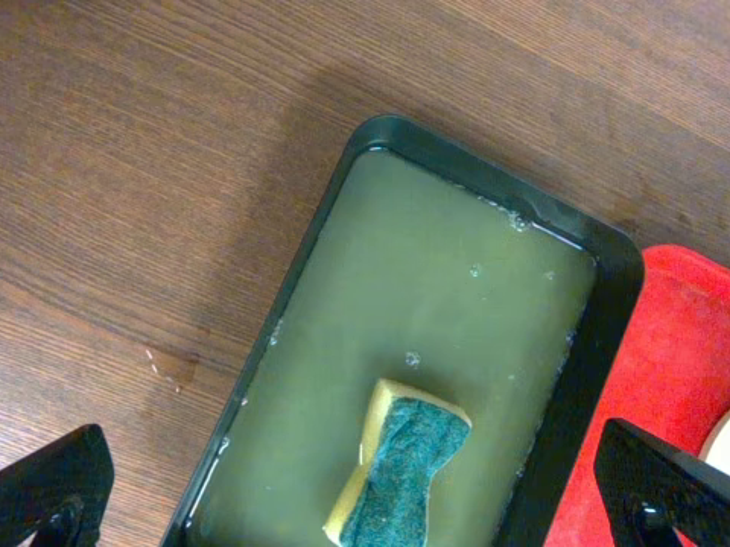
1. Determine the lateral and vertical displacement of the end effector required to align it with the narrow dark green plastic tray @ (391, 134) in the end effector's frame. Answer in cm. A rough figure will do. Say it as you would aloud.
right two centimetres / up two centimetres
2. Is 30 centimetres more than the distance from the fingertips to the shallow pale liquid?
yes
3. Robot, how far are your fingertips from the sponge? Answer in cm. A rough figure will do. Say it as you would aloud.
nineteen centimetres
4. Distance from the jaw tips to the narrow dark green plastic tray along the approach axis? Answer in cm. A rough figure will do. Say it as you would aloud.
twenty-two centimetres
